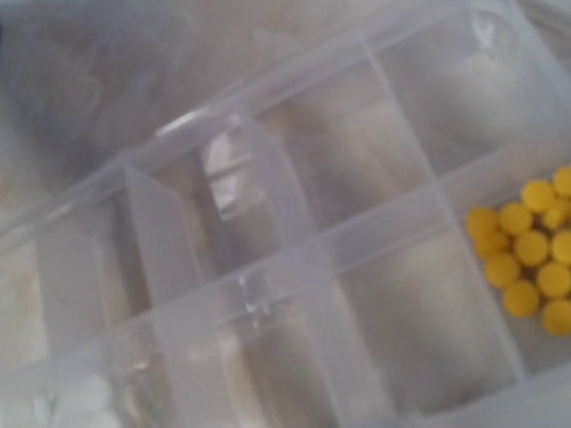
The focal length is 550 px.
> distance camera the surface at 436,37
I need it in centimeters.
approx. 10.9 cm
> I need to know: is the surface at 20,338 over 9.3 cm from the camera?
yes
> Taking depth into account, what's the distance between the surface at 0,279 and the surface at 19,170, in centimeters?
approx. 3.4 cm
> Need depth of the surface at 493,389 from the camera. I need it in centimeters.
approx. 8.7 cm
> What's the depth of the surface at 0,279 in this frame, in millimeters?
approx. 146 mm
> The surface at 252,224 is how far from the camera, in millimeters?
approx. 115 mm
